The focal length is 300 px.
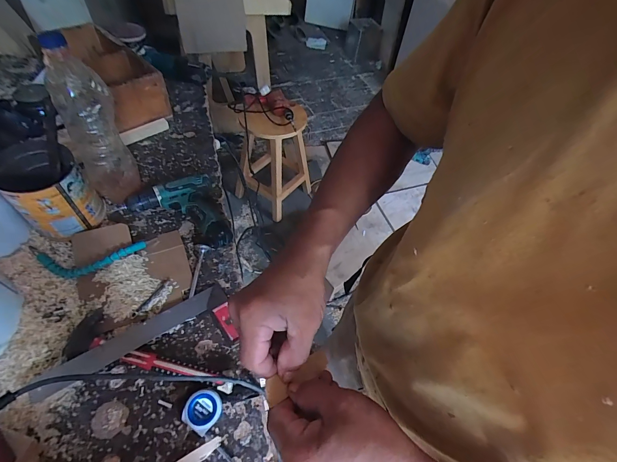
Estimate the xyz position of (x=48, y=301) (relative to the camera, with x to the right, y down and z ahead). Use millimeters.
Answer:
(-464, 126, 537)

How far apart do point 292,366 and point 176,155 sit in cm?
72.9

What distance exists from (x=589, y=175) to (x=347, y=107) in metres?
2.398

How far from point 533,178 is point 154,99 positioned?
2.943 ft

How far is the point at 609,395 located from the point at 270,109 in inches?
53.36

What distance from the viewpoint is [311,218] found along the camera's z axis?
0.963 ft

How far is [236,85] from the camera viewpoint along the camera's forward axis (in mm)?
2616

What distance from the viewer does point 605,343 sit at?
132 mm

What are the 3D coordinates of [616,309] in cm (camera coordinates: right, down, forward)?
(13.3, 3.4, 13.0)

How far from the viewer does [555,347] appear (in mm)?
152

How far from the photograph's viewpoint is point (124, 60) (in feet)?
2.729

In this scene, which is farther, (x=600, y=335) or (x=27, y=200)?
(x=27, y=200)

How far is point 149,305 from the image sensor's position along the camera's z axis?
554 mm

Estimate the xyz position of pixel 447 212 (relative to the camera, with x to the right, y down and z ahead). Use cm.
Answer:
(9.4, -1.2, 20.3)

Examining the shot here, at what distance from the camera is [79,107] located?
0.512 metres

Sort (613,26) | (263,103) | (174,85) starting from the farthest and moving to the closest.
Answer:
(263,103) > (174,85) > (613,26)

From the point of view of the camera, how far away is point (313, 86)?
256.0cm

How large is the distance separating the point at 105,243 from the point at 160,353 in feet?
0.845

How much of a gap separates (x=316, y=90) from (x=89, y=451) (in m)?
2.601

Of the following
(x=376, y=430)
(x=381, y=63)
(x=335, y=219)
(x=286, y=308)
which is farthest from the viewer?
(x=381, y=63)

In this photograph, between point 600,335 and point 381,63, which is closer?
point 600,335

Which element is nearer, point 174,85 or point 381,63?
point 174,85

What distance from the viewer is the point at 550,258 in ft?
0.505
